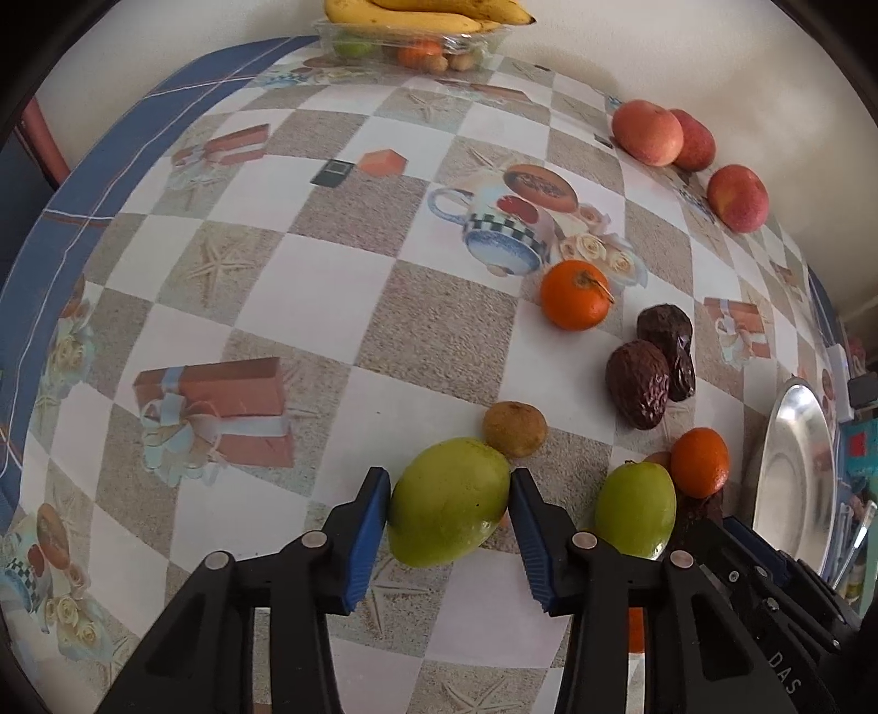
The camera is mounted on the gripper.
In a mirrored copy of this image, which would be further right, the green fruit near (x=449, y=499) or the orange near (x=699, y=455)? the green fruit
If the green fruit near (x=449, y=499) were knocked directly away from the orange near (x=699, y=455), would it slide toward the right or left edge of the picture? left
